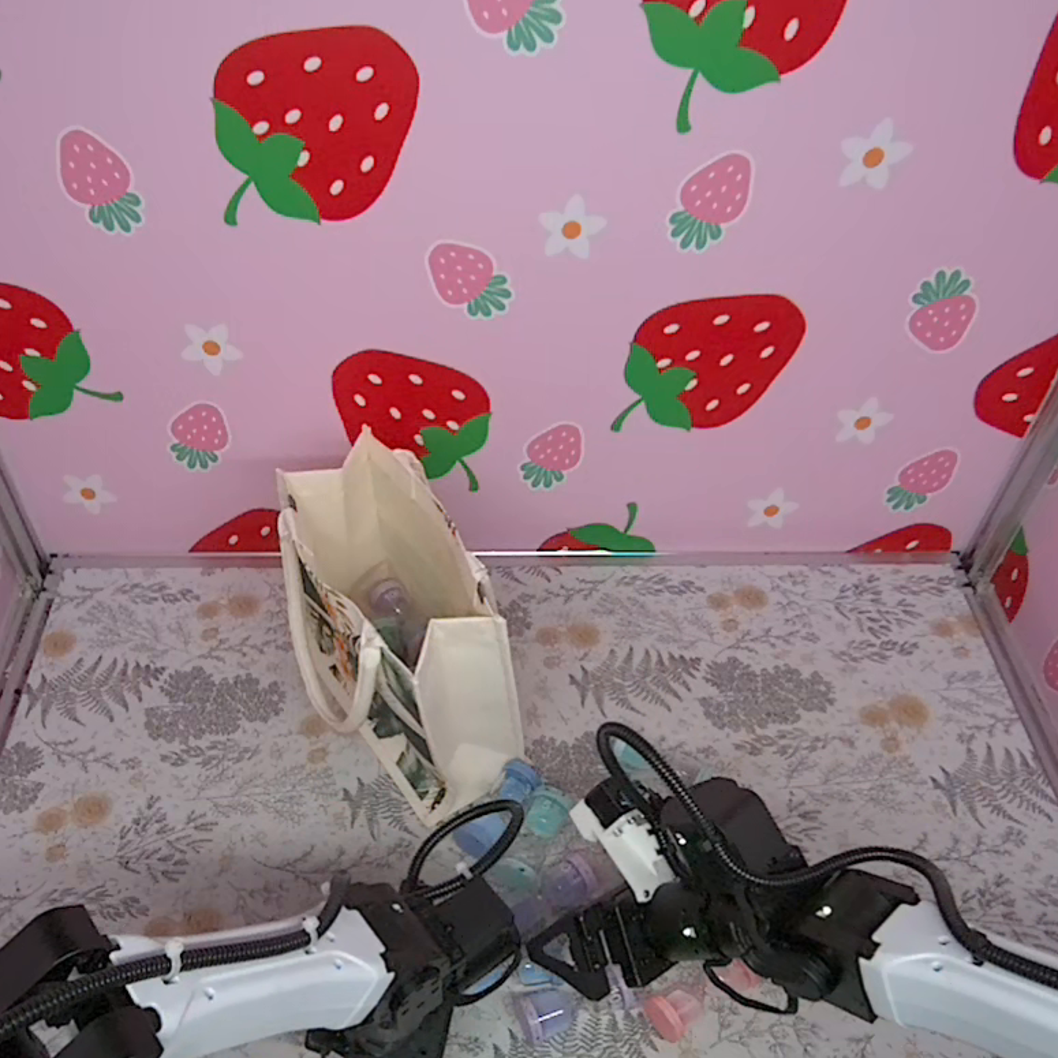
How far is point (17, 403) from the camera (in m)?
1.094
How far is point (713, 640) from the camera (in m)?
1.161
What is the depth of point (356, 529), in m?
1.033
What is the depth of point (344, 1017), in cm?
59.2
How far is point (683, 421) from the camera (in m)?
1.132
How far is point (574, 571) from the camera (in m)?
1.238
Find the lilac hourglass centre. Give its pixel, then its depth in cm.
(544, 1014), 84.7 cm
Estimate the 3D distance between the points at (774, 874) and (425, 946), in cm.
23.0
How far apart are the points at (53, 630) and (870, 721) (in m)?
0.937
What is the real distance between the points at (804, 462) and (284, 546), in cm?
63.6
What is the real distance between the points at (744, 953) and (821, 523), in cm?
72.3
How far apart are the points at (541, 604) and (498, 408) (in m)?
0.237
